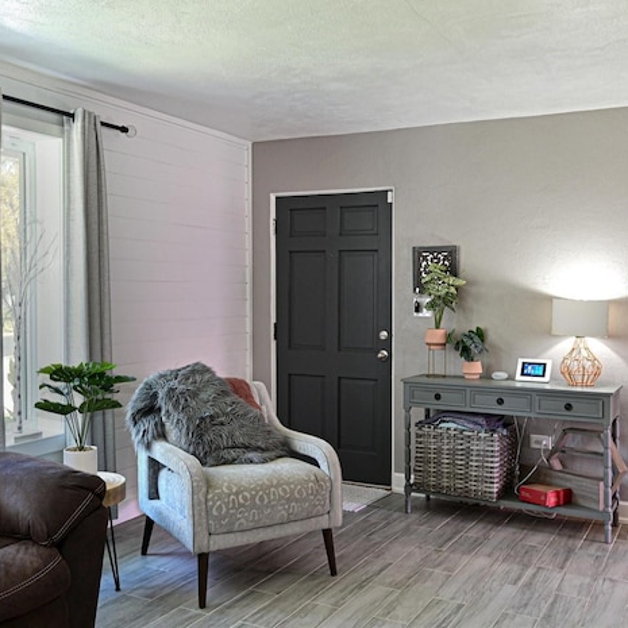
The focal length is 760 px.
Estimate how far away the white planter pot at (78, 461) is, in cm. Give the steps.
Endpoints: (62, 460), (97, 460)
True size ≈ 15.7 cm
Size in pixels = 97 - 62 = 35 px
Depth = focal length * true size / size in pixels = 760 * 15.7 / 35 = 340.9 cm
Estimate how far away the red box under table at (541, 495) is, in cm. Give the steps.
Endpoints: (518, 492), (572, 500)
True size ≈ 30.9 cm
Size in pixels = sqrt((572 - 518)^2 + (500 - 492)^2) = 55 px
Depth = focal length * true size / size in pixels = 760 * 30.9 / 55 = 427.0 cm
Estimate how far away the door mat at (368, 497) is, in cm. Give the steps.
Endpoints: (342, 490), (391, 492)
True size ≈ 31.8 cm
Size in pixels = sqrt((391 - 342)^2 + (492 - 490)^2) = 49 px
Depth = focal length * true size / size in pixels = 760 * 31.8 / 49 = 493.2 cm
